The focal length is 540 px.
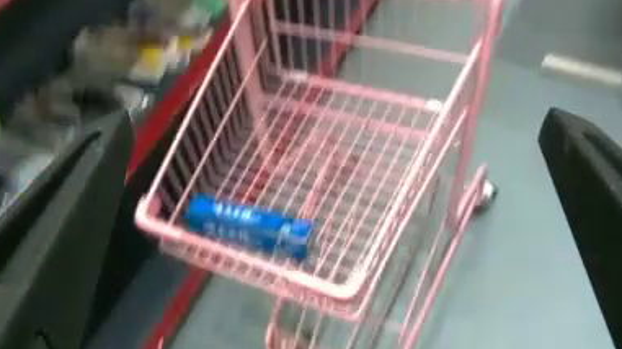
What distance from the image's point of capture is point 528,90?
5.102 ft

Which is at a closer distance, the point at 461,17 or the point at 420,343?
the point at 420,343

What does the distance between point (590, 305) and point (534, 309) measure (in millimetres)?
118

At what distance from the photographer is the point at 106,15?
1254mm

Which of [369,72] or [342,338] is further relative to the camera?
[369,72]

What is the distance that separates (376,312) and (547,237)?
457 mm

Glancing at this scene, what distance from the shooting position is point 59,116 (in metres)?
1.057

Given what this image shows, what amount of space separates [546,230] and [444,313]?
1.079ft

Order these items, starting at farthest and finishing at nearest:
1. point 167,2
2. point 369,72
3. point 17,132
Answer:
point 369,72, point 167,2, point 17,132

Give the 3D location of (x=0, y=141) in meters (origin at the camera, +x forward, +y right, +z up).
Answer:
(0.986, -0.589, 0.063)

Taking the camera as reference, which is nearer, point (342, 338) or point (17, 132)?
point (17, 132)

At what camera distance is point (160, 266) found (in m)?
1.331

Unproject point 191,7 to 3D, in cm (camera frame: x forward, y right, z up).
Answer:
(122.3, -28.3, 38.9)

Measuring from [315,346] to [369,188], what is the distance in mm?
440

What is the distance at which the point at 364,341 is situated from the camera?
127.9 centimetres

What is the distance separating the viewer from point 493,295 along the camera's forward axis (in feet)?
4.248

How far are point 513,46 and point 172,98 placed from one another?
3.503ft

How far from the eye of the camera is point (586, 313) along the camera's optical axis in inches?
48.89

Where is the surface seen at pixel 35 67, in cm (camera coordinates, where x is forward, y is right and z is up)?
(114.0, -60.9, 23.4)

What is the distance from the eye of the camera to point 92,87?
1095 millimetres

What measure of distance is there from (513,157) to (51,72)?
3.842 feet

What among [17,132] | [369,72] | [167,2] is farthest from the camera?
[369,72]

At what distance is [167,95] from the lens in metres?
1.096
